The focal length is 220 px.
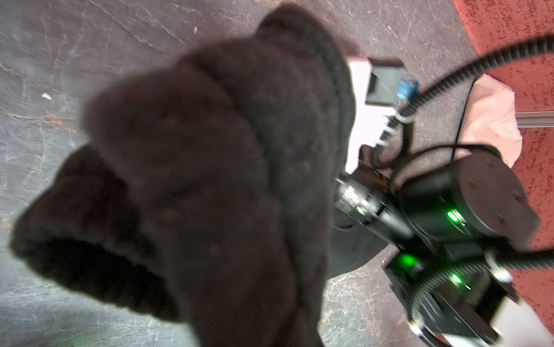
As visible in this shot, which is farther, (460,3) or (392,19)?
(460,3)

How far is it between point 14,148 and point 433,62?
64.6cm

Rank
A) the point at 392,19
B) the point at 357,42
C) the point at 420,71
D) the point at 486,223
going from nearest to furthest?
the point at 486,223 → the point at 357,42 → the point at 392,19 → the point at 420,71

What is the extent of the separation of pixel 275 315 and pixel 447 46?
62.4cm

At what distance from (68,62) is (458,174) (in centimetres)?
32.2

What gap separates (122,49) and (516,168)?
3.423 ft

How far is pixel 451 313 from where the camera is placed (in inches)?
7.46

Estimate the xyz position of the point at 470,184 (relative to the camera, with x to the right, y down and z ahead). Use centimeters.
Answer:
(13.6, 0.7, 16.0)

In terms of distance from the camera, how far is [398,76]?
0.535ft

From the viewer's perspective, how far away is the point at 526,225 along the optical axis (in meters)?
0.16

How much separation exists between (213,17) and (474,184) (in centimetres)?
27.7

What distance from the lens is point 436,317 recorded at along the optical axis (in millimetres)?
200

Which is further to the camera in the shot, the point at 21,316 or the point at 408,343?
the point at 408,343

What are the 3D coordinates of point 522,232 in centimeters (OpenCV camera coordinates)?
(17.0, 3.8, 16.1)

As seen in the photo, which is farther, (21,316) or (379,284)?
(379,284)

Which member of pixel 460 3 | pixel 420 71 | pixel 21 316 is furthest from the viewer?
pixel 460 3

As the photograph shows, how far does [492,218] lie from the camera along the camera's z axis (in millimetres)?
156

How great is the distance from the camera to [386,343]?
0.54 m

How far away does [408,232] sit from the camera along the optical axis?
214 millimetres

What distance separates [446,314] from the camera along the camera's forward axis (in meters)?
0.19

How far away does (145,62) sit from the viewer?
206mm

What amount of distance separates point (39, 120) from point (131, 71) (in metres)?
0.08

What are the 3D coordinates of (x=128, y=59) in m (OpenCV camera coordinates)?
(-0.143, -0.103, 0.199)
